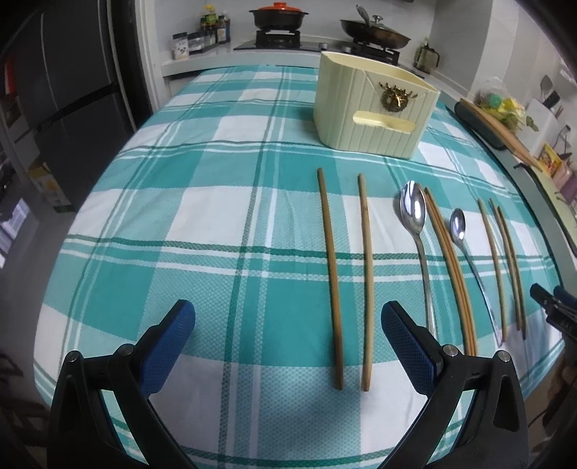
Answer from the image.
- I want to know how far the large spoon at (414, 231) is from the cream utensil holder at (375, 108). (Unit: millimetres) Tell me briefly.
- Approximately 159 mm.
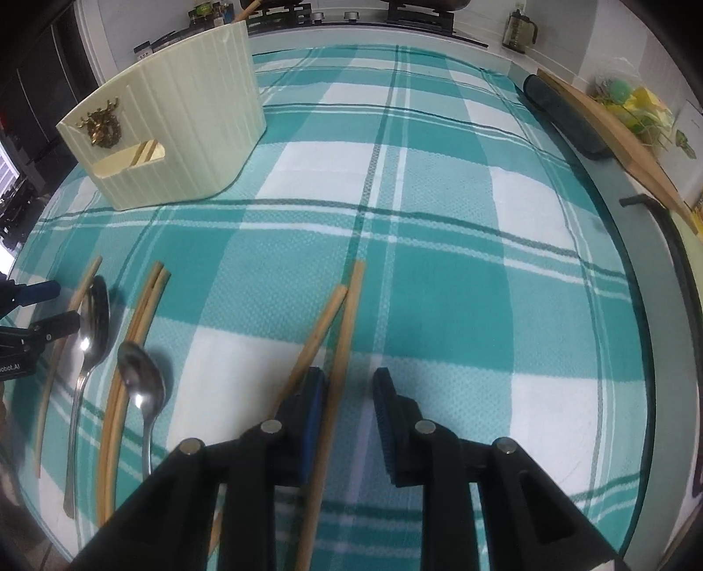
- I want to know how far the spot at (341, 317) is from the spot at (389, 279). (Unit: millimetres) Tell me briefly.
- Approximately 34 mm.
